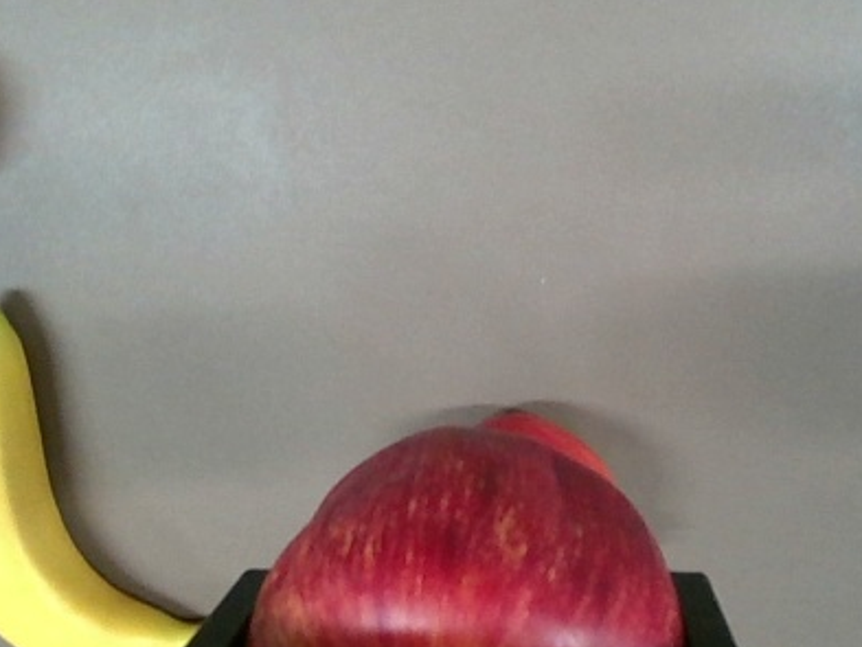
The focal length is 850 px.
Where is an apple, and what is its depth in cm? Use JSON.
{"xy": [468, 637], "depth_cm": 11.2}
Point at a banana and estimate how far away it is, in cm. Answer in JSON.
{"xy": [25, 571], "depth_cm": 35.8}
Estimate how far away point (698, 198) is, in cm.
34.7
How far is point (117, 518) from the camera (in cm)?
38.9
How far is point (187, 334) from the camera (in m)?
0.368
